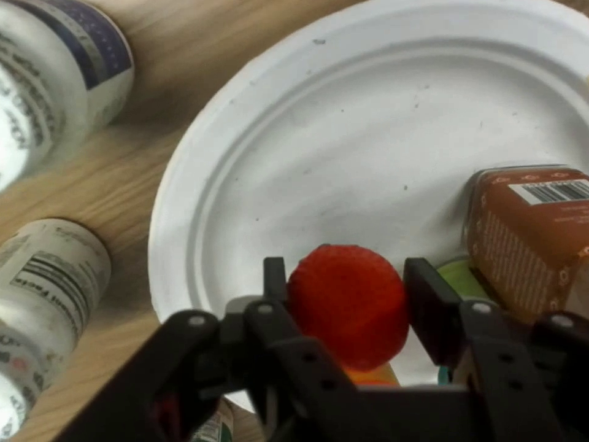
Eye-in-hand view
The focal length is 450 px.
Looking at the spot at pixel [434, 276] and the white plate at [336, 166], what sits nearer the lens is the spot at pixel [434, 276].
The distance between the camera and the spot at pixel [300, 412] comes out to 8.3 centimeters.
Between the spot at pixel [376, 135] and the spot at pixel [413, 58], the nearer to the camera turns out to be the spot at pixel [413, 58].
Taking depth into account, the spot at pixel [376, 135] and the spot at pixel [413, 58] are 3.4 centimeters apart.
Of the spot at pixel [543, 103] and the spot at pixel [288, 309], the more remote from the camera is the spot at pixel [543, 103].
